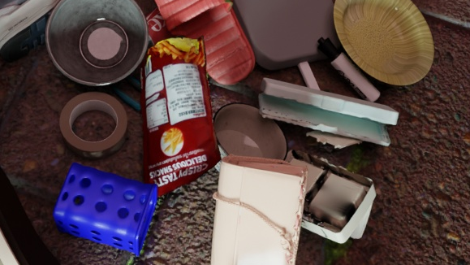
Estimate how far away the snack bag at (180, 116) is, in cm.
102.3
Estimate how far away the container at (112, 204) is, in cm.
98.0
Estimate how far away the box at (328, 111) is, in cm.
107.5
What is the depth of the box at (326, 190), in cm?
104.7
